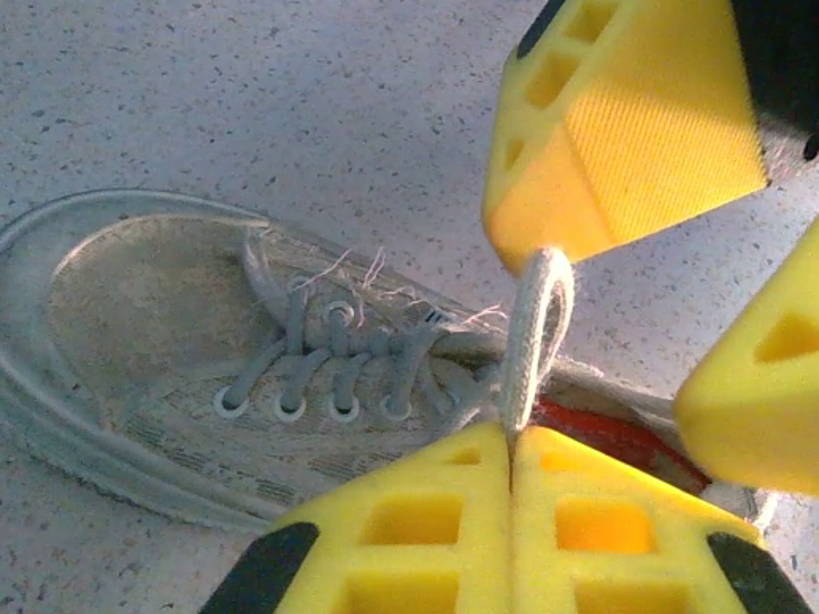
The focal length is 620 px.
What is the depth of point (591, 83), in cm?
9.5
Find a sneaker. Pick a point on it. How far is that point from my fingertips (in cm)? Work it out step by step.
Where the fingertips would meet: pixel (511, 465), depth ≈ 9.3 cm
Sneaker: pixel (205, 359), depth ≈ 18.5 cm
Ahead = object depth - fingertip depth = 18.5 - 9.3 = 9.2 cm
Right of the fingertips ≈ -9.1 cm
Down from the fingertips ≈ 0.2 cm
Straight-line distance = sqrt(ahead^2 + right^2 + down^2) = sqrt(9.2^2 + (-9.1)^2 + 0.2^2) = 12.9 cm
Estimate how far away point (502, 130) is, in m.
0.106
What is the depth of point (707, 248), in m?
0.311
